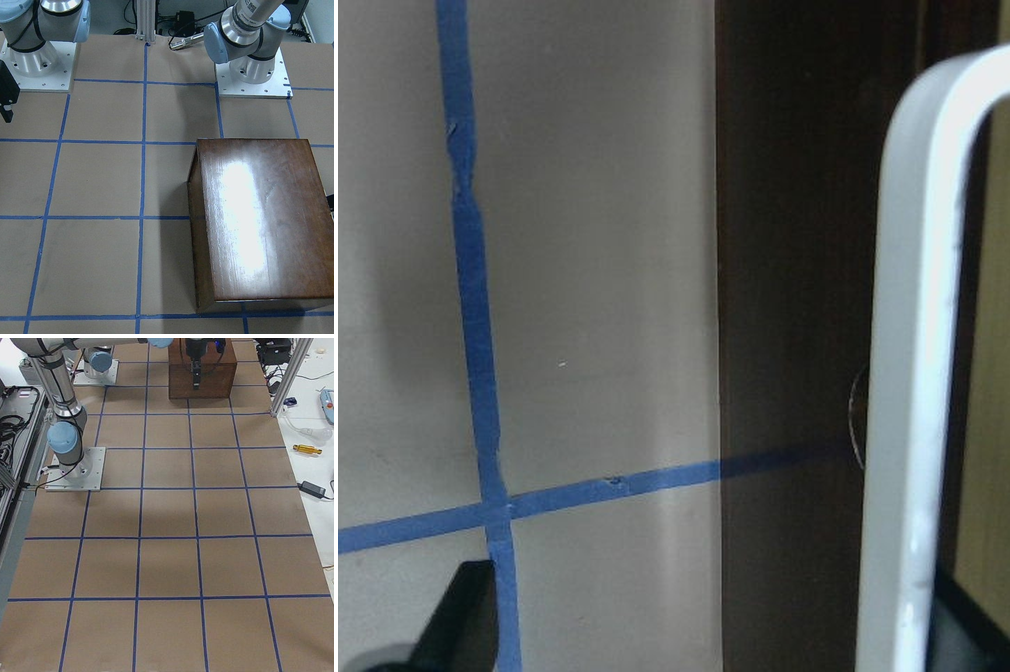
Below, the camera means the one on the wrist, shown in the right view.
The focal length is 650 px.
how far is the white handle located at column 904, row 393 off the gripper centerline, left or right? Reply in plain English.

4.2 centimeters to the right to line up with the white handle located at column 904, row 393.

What's the image-vertical offset of the white handle located at column 904, row 393 from the gripper's line in the wrist camera? Tell me briefly.

Target offset 4.9 centimeters up.

